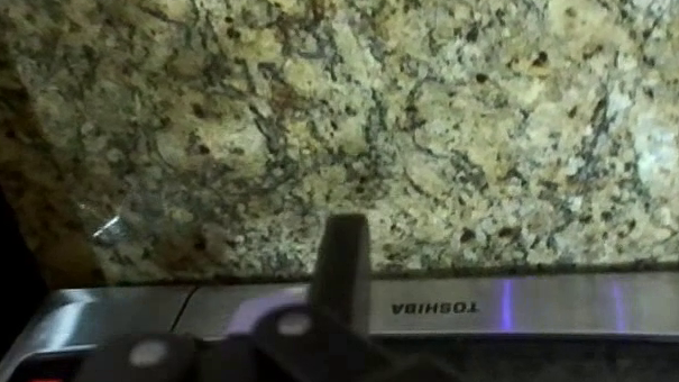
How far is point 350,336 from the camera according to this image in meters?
0.116

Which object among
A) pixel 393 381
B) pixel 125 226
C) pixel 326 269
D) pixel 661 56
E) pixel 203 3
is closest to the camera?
pixel 393 381

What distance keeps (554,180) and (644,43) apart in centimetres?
9.6

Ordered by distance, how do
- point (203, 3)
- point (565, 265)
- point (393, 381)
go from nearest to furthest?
point (393, 381)
point (203, 3)
point (565, 265)

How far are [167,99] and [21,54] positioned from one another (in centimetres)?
8.3

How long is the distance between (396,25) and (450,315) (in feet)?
0.522

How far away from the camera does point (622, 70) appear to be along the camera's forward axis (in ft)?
1.319

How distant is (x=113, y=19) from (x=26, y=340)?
0.205 m

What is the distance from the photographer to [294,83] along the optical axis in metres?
0.450

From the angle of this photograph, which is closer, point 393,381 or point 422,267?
point 393,381

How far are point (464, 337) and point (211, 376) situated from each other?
0.336 m

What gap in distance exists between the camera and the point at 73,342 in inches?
20.20

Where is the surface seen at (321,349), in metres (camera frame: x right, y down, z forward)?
(-0.002, 0.021, 0.112)

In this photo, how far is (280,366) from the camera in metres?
0.109

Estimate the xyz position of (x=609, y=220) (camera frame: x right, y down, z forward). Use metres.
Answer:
(0.156, 0.017, 0.460)

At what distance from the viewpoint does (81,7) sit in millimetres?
451

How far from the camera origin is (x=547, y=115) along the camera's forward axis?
42.7 cm

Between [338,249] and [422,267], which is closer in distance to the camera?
[338,249]

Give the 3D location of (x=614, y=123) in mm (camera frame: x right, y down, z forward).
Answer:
(145, -36, 421)

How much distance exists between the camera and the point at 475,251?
1.625ft

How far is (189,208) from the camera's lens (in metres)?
0.522

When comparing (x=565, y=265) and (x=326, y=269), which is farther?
(x=565, y=265)

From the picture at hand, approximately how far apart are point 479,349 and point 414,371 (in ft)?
1.133
